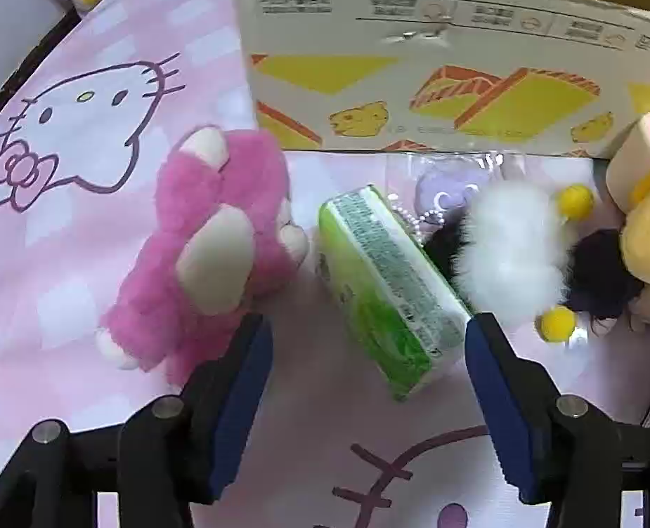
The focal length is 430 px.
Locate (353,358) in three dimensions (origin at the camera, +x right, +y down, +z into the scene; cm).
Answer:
(1.2, 4.1, 18.5)

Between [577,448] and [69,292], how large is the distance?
223 mm

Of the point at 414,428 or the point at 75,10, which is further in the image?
the point at 75,10

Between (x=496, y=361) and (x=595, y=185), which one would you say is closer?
(x=496, y=361)

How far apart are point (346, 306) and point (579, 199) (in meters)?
0.120

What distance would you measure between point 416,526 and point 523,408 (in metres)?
0.108

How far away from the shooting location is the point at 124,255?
20.6 centimetres

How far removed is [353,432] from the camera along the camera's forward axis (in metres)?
0.172

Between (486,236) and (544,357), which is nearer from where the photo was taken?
(486,236)

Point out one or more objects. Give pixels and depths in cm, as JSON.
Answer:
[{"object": "box", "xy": [467, 63], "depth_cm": 15.9}, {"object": "pink plush", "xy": [214, 253], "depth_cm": 15.9}, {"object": "green tissue pack", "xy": [390, 281], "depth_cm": 14.8}, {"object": "white fluffy toy", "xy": [516, 246], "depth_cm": 15.1}]

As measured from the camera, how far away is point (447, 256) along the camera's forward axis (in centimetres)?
16.9

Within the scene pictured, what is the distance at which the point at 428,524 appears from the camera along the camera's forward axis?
151 millimetres

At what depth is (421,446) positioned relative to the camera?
0.168 metres

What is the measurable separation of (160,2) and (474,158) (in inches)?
11.92

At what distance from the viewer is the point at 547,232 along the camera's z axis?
15.3cm

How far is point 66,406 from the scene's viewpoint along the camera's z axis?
0.174 metres

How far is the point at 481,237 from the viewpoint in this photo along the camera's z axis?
0.506 feet

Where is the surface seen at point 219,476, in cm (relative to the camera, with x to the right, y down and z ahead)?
(-1.9, 3.8, 6.9)
